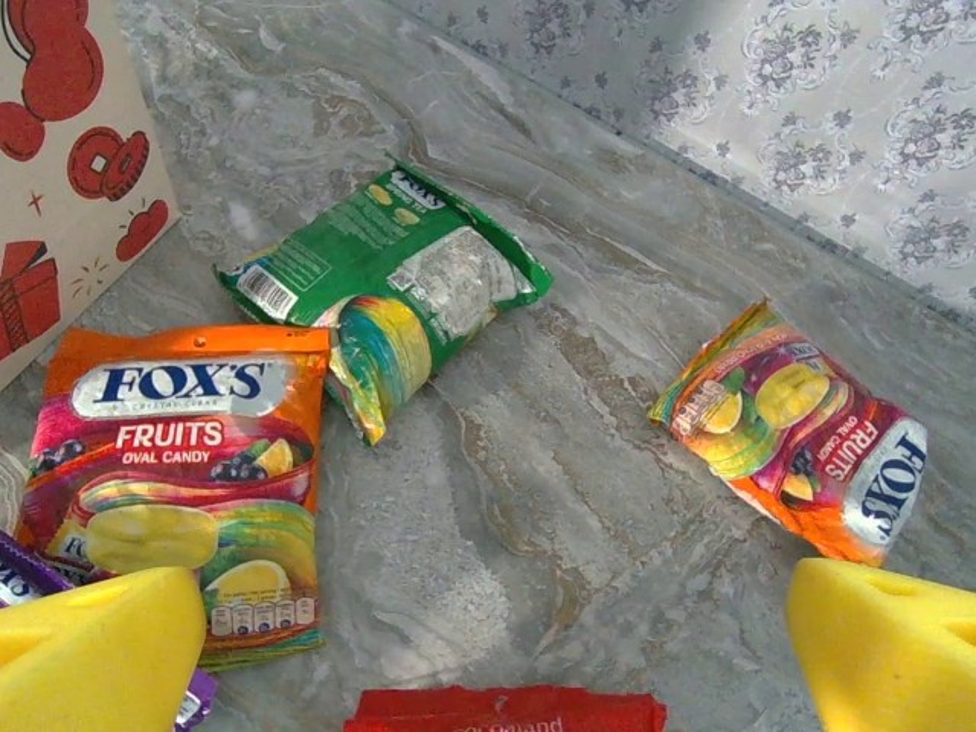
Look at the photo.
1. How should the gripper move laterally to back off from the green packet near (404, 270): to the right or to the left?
right
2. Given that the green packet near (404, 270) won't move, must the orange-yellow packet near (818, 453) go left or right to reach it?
left
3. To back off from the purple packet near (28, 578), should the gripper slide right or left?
right
